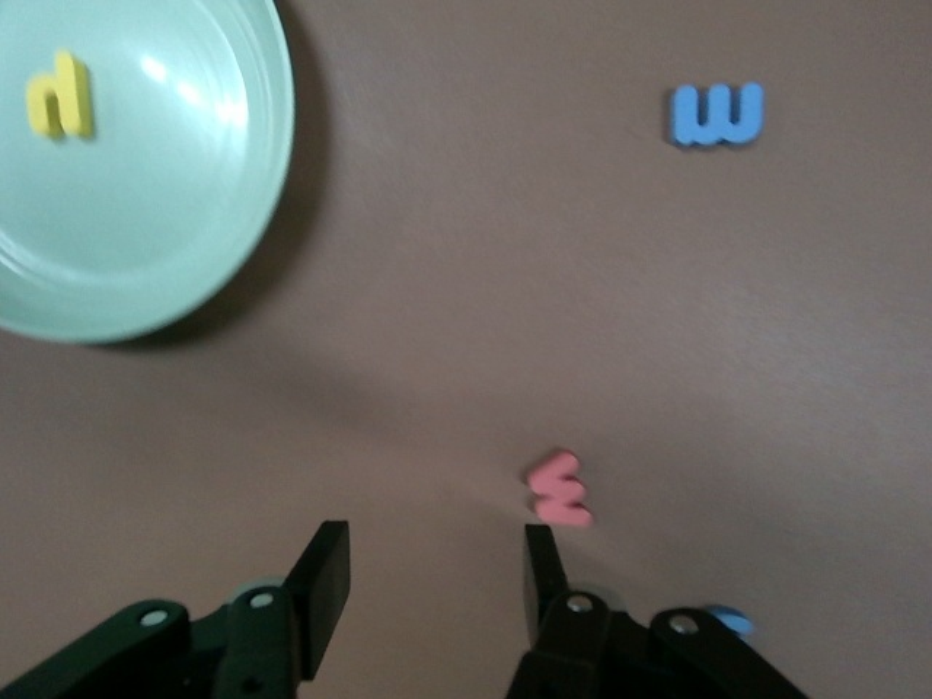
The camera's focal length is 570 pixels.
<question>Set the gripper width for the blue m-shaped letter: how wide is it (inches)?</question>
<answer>0.9</answer>
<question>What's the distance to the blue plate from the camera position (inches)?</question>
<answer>10.1</answer>
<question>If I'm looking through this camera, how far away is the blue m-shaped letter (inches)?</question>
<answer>9.4</answer>
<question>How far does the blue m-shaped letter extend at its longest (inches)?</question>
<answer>1.5</answer>
